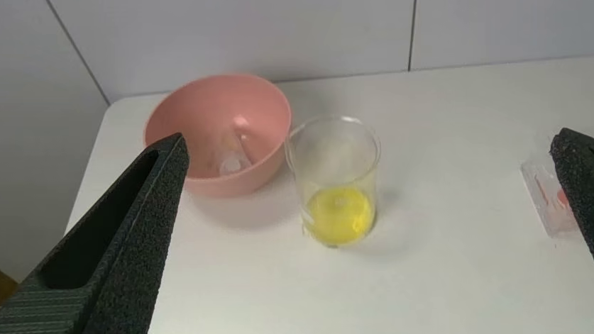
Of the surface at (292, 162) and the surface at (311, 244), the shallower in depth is the surface at (292, 162).
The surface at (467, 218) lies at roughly 0.458 metres from the camera.
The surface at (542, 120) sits 0.519 metres from the camera.
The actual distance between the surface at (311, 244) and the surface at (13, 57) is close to 0.425 metres.
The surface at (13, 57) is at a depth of 0.574 metres.
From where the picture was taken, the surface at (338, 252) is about 0.455 metres away.
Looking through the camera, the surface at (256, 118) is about 0.535 metres away.
